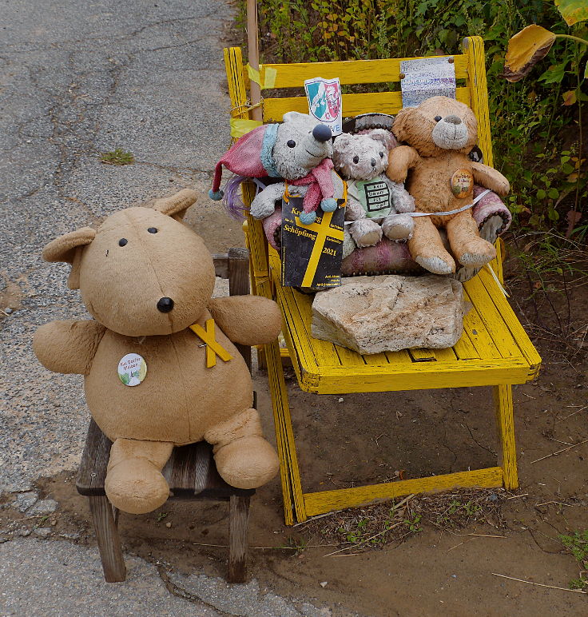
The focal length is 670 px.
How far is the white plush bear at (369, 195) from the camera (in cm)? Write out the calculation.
Opposite edges: (371, 130), (395, 242)
True size ≈ 35.8 cm
Apparent size = √((395 - 371)² + (242 - 130)²) = 115 px
Depth = focal length · true size / apparent size = 670 · 35.8 / 115 = 208.6 cm
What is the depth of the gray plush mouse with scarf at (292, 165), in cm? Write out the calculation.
Opposite edges: (304, 113), (304, 224)
True size ≈ 33.1 cm
Apparent size = 224 - 113 = 111 px
Depth = focal length · true size / apparent size = 670 · 33.1 / 111 = 199.8 cm
